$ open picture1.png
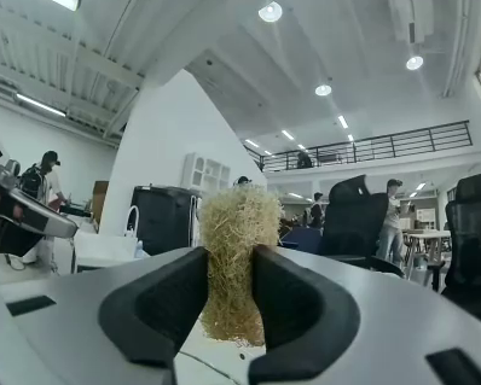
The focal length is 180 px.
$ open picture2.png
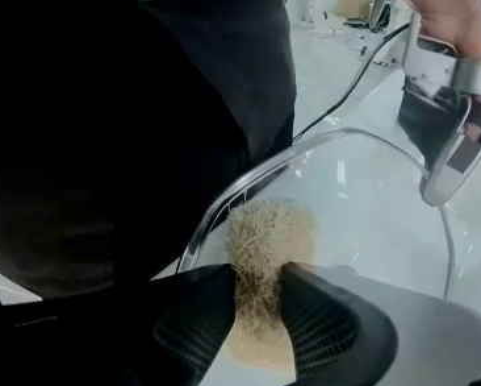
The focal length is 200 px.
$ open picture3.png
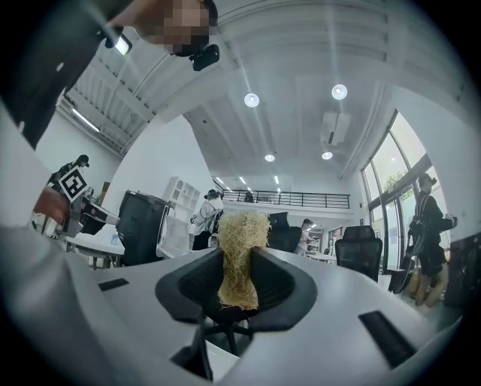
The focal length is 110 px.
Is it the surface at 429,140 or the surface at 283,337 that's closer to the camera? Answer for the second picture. the surface at 283,337
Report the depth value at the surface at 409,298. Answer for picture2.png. 0.20 m
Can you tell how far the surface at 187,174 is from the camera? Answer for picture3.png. 3.10 m
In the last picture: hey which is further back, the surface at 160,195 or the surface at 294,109 the surface at 294,109
